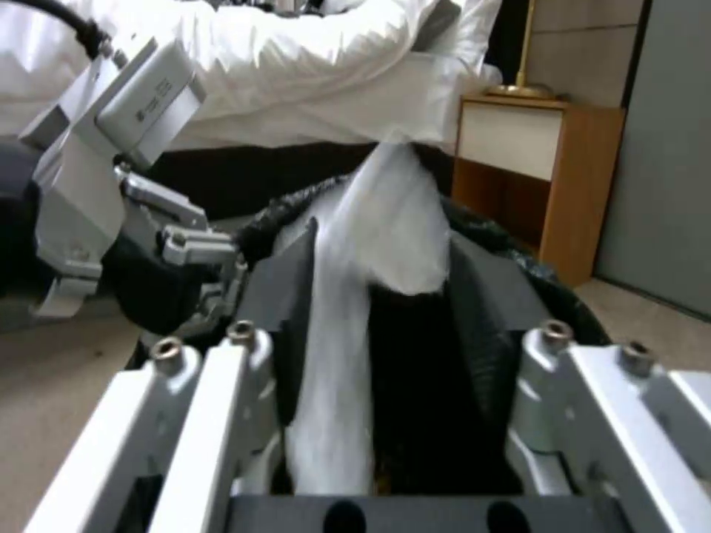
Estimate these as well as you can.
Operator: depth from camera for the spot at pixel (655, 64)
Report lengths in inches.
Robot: 40.3in.
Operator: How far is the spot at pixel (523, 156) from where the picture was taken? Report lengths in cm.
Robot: 103.1cm.
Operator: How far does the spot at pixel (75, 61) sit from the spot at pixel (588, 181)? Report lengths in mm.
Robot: 1242mm.
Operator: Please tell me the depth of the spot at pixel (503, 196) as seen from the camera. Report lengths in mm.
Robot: 1429mm.
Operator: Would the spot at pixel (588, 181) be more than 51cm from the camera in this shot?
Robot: Yes.
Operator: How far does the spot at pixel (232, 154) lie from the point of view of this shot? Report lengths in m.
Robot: 0.831m.
